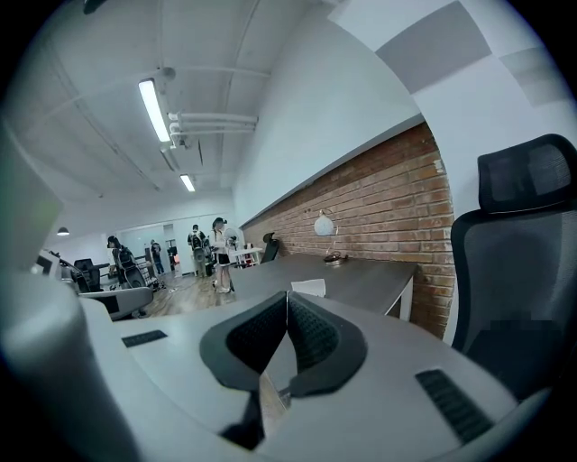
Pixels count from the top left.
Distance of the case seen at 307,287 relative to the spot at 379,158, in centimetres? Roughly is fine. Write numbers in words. Eighty centimetres.
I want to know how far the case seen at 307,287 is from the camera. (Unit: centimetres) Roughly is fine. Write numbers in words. Sixty centimetres.
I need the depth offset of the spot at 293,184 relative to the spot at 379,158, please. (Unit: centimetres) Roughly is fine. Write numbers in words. Sixty centimetres.
